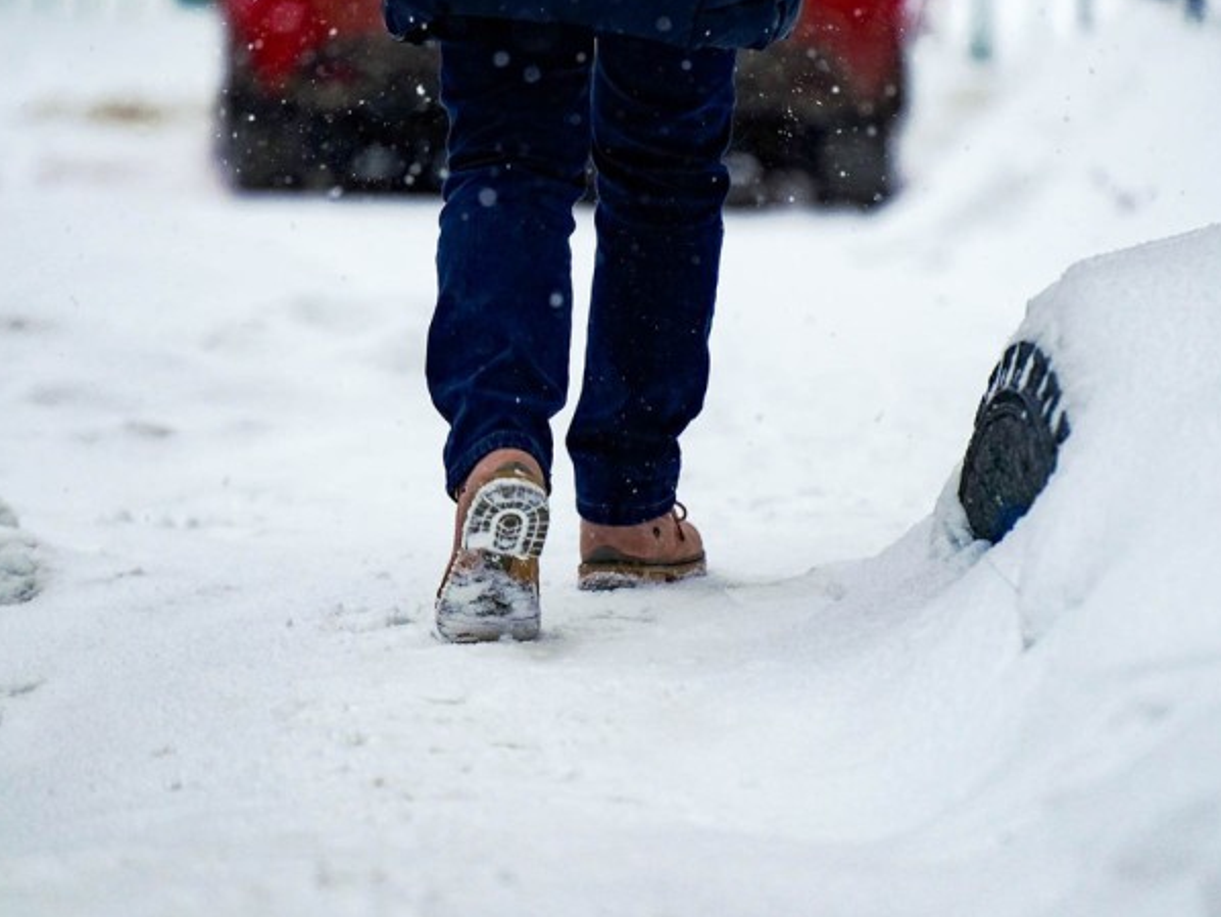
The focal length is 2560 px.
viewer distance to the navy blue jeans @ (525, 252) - 2.55 meters
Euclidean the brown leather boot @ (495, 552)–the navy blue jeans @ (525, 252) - 0.31 meters
